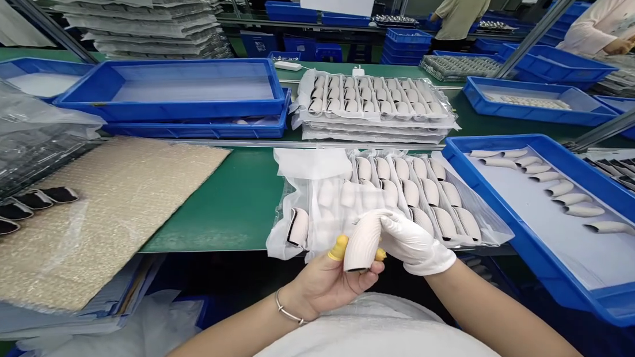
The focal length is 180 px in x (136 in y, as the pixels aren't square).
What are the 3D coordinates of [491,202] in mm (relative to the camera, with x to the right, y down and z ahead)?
(423, 78, 377)

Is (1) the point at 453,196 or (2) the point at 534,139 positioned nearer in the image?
(1) the point at 453,196

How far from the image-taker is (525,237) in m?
0.310

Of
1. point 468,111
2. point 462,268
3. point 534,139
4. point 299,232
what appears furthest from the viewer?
point 468,111

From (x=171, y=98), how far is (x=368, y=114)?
0.812m

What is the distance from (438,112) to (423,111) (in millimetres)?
46

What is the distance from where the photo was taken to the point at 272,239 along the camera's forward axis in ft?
1.162

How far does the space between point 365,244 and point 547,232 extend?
1.806 ft

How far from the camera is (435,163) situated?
49.7cm

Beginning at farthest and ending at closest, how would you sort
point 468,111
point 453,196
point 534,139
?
1. point 468,111
2. point 534,139
3. point 453,196

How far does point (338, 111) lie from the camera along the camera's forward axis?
529mm

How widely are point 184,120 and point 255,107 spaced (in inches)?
10.53

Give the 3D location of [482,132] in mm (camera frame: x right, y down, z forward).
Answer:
(957, -350, 925)

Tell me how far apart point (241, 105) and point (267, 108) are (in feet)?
0.257

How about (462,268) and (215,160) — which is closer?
(462,268)

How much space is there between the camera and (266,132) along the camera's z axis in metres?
0.627

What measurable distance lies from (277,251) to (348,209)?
18.4cm

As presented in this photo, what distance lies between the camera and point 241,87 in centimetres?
81.3

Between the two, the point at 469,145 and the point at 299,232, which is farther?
the point at 469,145

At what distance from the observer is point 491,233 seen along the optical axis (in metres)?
0.338

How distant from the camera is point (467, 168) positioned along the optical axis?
0.447 m

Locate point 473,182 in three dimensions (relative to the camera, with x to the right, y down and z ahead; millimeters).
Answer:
(416, 15, 423)

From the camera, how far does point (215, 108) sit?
2.052 ft
